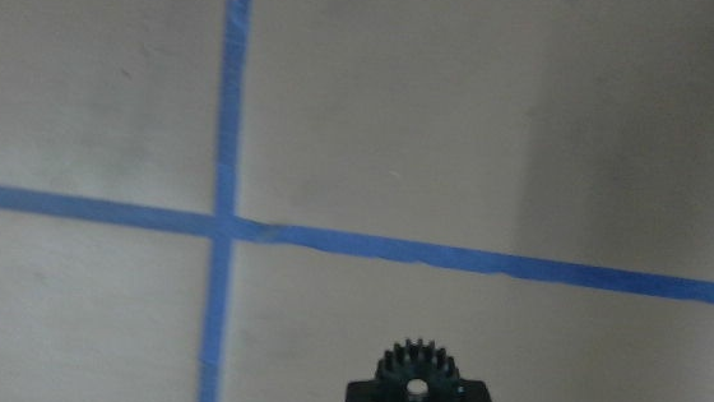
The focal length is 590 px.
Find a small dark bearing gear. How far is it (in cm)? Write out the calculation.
Position in the image: (417, 377)
Edge pixels: (378, 387), (462, 387)
Span in pixels = 462 - 378 = 84 px
Real span ~ 2.2 cm
Depth = focal length * real span / span in pixels = 590 * 2.2 / 84 = 15.5 cm
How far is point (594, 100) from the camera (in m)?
0.25
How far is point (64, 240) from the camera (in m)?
0.26
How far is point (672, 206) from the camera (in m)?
0.26
